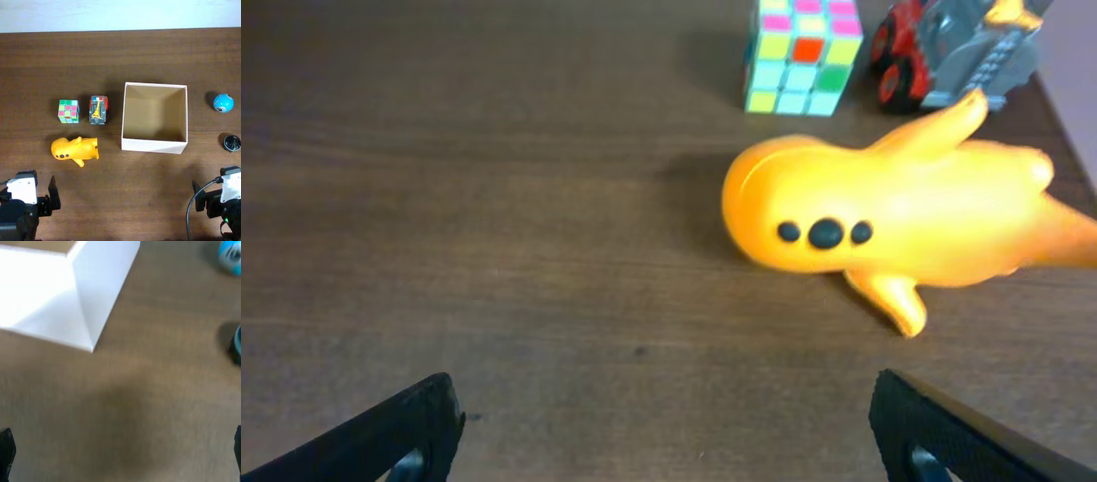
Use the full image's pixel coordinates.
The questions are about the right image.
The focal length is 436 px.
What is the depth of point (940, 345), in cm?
20.0
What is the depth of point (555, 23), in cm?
33.1
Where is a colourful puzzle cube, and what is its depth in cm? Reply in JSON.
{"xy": [803, 54], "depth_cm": 24.4}
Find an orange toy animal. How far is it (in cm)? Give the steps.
Position in the image: (898, 214)
Endpoints: (753, 259), (1047, 189)
Span in pixels = √((1047 - 753)² + (259 - 189)²) = 302 px
Physical span ≈ 12.2 cm
Distance from the camera = focal length · physical span / span in pixels = 436 · 12.2 / 302 = 17.6 cm
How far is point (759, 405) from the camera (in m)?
0.184
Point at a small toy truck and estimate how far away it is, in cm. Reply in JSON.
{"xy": [959, 54], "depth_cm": 22.5}
